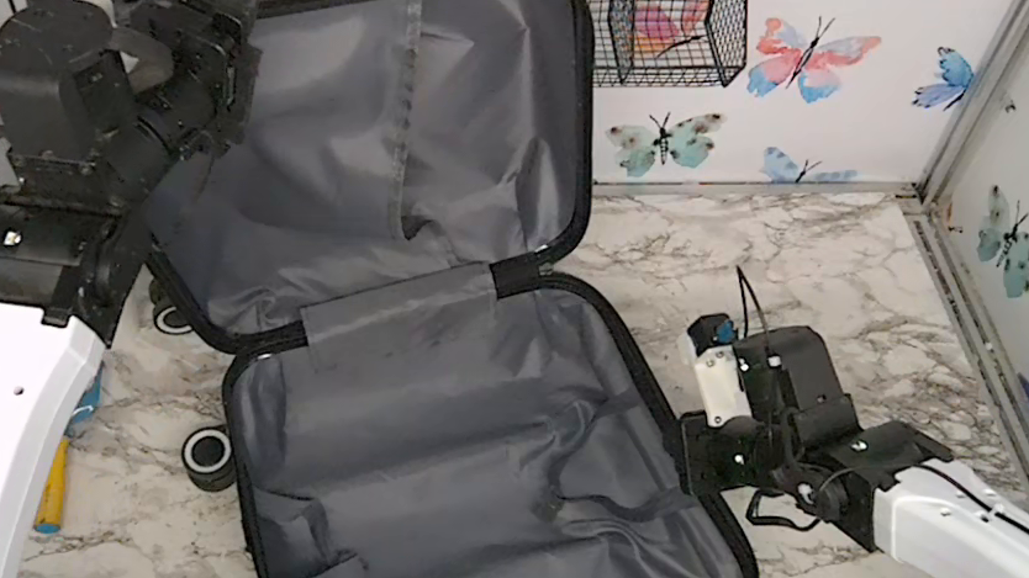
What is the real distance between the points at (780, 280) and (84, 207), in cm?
87.5
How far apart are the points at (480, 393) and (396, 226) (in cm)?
28.1
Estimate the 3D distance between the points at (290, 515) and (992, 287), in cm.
89.5
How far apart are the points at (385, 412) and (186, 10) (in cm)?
53.1
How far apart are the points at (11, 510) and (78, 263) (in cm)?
12.4
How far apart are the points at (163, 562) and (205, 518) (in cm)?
5.7
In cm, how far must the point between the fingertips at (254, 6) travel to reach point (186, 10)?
9.2
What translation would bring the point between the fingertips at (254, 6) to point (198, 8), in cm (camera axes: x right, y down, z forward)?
-1.6, 2.7, -9.0
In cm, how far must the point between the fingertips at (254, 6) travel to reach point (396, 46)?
12.2
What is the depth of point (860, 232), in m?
1.194
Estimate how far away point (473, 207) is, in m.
1.022
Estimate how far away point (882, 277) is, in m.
1.148
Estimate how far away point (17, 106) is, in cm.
46.1
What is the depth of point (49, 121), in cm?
46.3
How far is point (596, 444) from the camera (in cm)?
96.0
